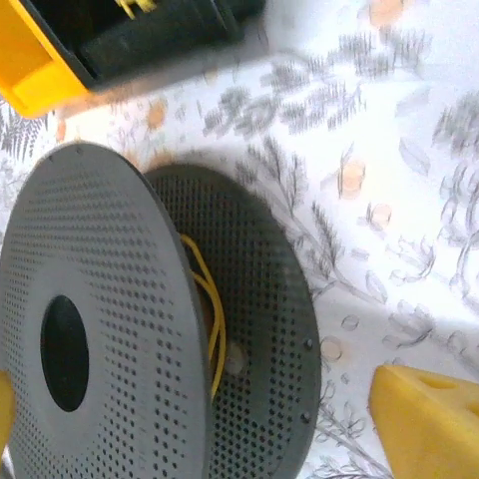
the spool located at (101, 329) fingertip range: 7.0 centimetres
the yellow bin located at (6, 45) lateral offset from jaws: 14.4 centimetres to the left
fingers-to-yellow bin located at (6, 45) vertical offset, gripper frame: 8.2 centimetres up
remaining TCP advance to the yellow bin located at (6, 45): 27.7 centimetres
